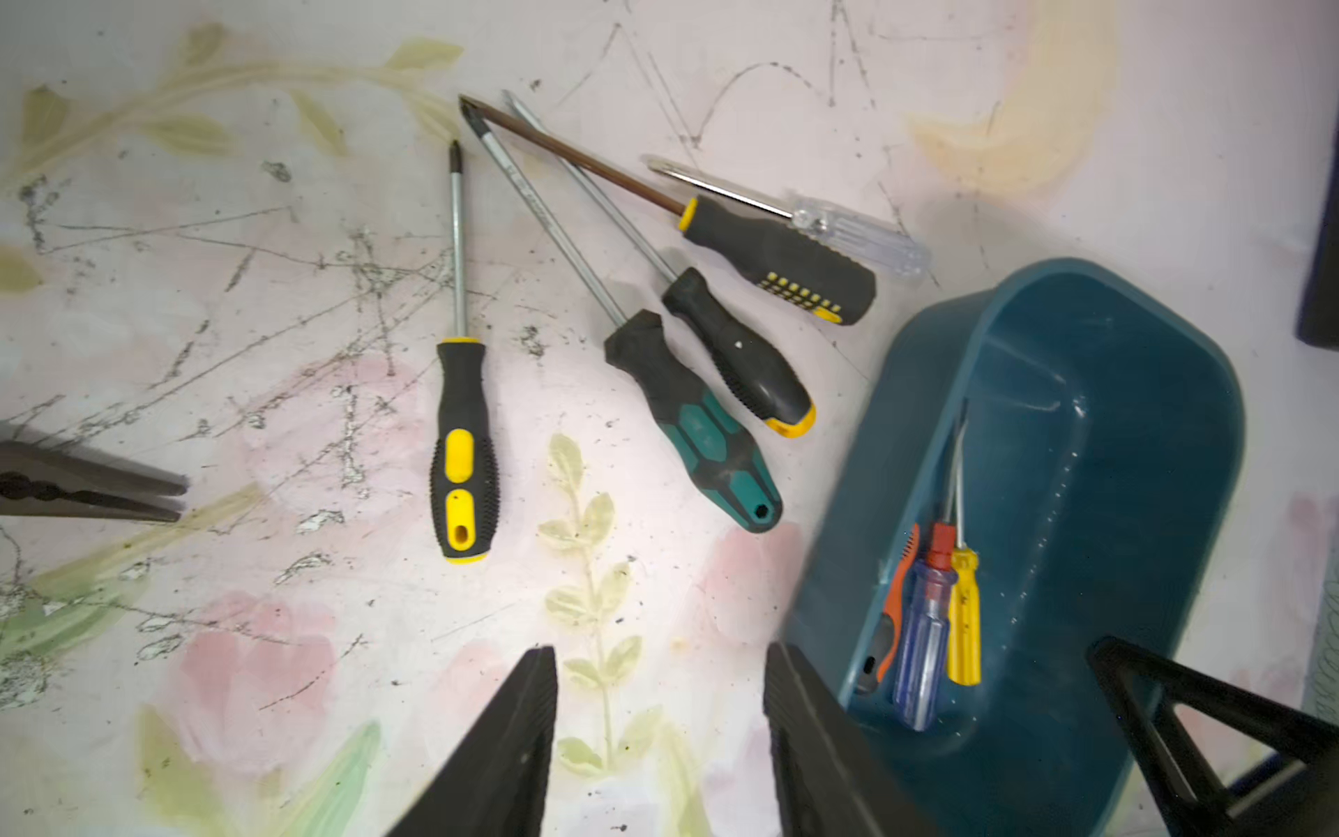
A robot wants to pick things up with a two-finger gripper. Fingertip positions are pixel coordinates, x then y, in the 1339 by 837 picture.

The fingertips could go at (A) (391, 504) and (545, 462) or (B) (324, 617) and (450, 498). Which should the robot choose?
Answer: A

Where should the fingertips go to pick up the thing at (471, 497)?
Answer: [[412, 447], [524, 446]]

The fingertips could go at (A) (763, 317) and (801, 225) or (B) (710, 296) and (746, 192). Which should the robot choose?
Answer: A

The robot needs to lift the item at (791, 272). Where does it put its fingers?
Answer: [[751, 315], [787, 214]]

